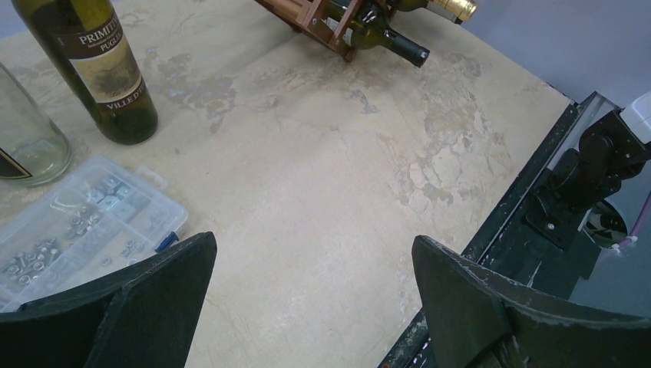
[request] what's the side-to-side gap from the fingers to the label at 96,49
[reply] left by 22.0 centimeters
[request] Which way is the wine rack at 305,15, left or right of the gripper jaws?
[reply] left
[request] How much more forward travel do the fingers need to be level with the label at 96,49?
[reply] 23.0 centimeters
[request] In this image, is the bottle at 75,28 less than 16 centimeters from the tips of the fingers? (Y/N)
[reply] N
